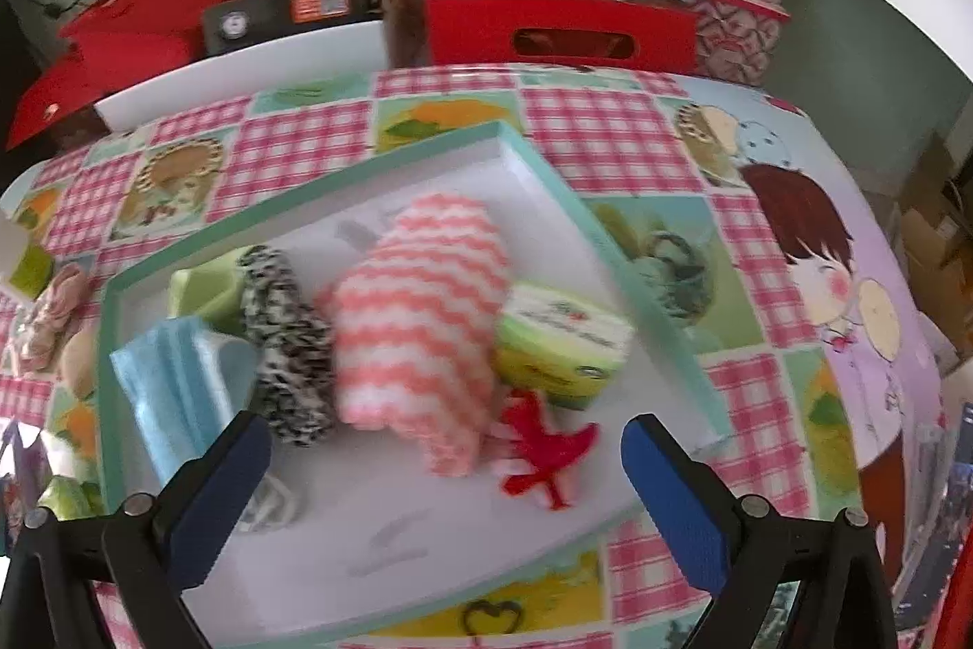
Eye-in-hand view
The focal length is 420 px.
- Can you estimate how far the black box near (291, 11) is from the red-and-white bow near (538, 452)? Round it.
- The distance is about 45 cm.
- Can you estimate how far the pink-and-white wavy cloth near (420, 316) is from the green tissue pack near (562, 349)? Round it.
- The distance is about 6 cm.
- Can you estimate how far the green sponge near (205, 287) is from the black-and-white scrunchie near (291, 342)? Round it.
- The distance is about 7 cm.
